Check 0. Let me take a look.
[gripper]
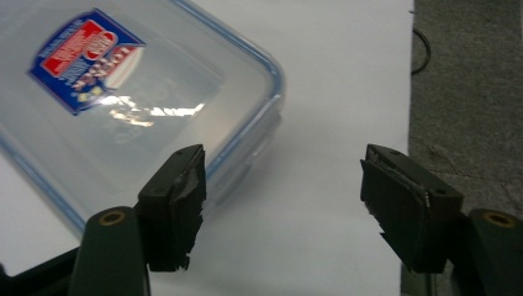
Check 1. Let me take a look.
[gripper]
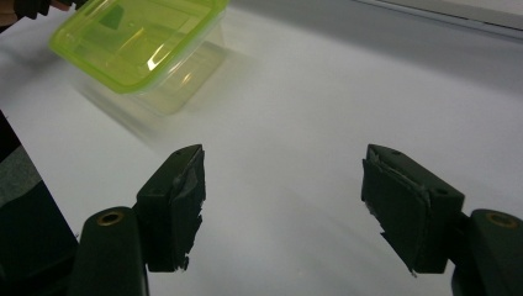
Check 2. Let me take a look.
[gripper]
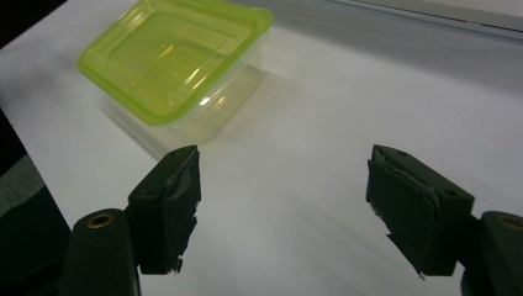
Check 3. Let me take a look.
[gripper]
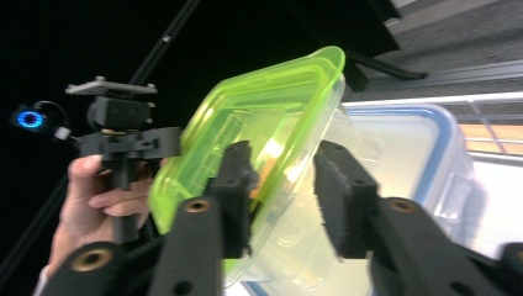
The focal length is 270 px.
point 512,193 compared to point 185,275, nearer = point 185,275
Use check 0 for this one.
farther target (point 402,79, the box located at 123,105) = point 402,79
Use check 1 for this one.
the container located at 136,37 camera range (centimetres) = 22.9
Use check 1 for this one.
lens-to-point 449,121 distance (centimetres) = 16.5
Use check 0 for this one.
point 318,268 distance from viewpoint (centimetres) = 17.5
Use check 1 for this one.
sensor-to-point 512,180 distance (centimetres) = 14.2
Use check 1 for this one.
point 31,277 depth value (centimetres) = 20.4
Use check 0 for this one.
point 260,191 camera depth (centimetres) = 19.0
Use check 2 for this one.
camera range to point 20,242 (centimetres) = 23.1
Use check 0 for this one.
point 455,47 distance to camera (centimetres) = 101.6
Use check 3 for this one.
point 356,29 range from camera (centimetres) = 116.2
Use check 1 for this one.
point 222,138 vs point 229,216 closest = point 229,216
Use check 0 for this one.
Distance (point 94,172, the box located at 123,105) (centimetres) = 3.8
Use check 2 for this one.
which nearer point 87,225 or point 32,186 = point 87,225
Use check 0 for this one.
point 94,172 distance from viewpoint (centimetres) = 13.7
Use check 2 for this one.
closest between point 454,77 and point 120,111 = point 454,77
